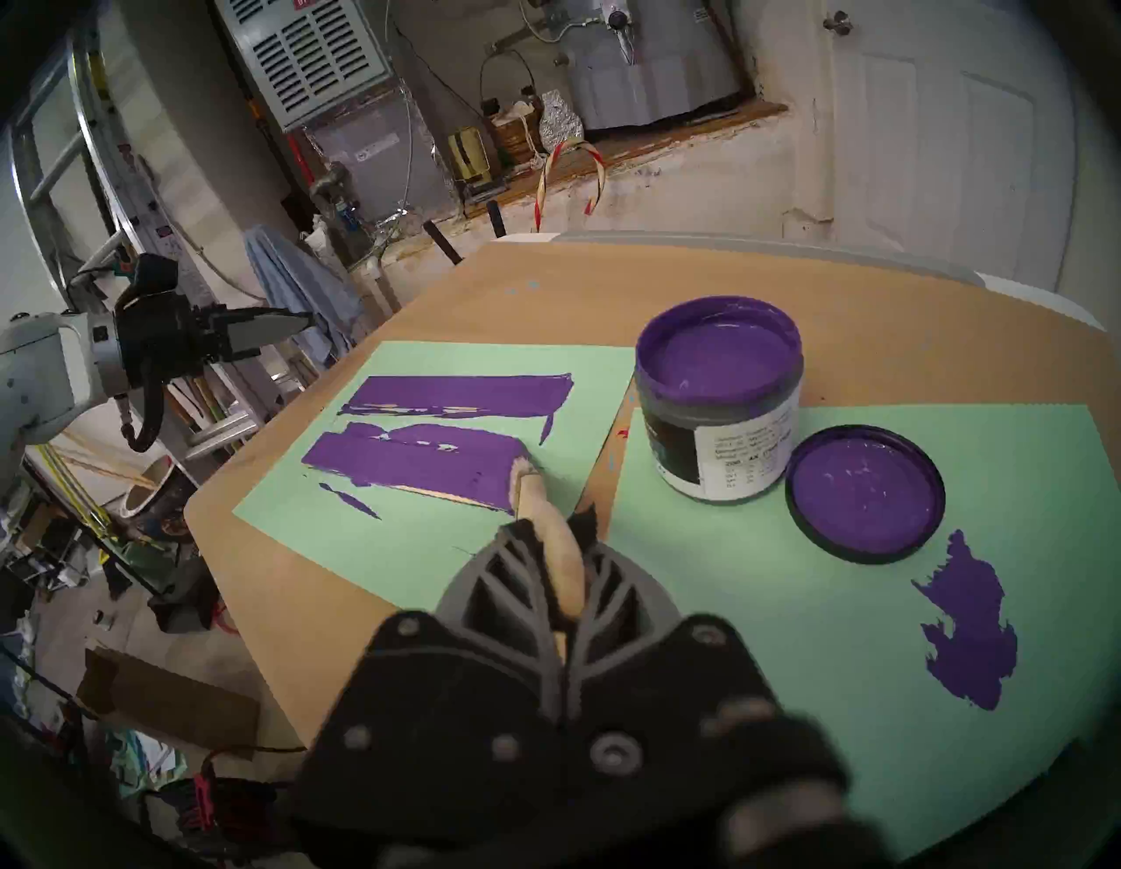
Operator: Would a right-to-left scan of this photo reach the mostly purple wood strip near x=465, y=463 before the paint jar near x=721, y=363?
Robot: no
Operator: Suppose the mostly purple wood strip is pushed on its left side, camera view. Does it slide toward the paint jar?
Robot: yes
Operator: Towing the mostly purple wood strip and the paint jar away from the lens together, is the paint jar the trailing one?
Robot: yes
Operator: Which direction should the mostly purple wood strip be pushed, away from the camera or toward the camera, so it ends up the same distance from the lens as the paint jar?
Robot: toward the camera
